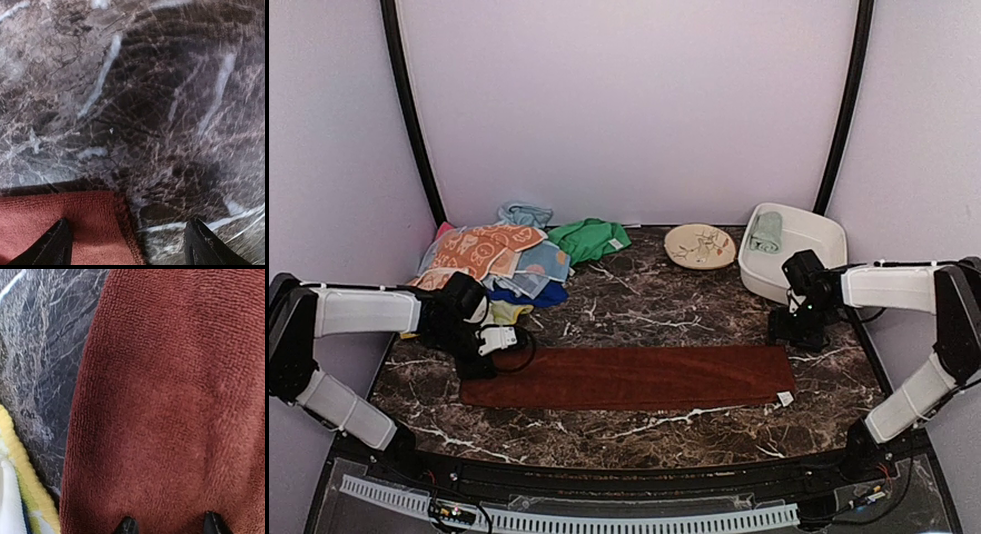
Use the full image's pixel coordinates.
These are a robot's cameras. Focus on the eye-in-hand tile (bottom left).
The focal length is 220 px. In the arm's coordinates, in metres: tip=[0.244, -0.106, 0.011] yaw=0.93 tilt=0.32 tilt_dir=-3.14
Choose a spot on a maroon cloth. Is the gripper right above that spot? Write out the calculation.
Maroon cloth: pixel (224, 379)
Spot straight below the gripper: (171, 524)
Gap right in the image ~ 0.019 m
Gap up in the image ~ 0.064 m
Image right, in the arm's axes = (cos(yaw), sin(yaw)) = (cos(0.93), sin(0.93)) = (0.598, 0.802)
Image up, in the arm's axes = (-sin(yaw), cos(yaw)) = (-0.802, 0.598)
Move = gap right * image right + gap up * image up = 0.019 * (0.598, 0.802) + 0.064 * (-0.802, 0.598) = (-0.040, 0.054) m
Goal = tip + move = (0.244, -0.106) + (-0.040, 0.054) = (0.204, -0.052) m
Length of the move = sqrt((-0.040)**2 + 0.054**2) = 0.067 m
Lined up (within 0.02 m)? 0.067 >= 0.02, so no
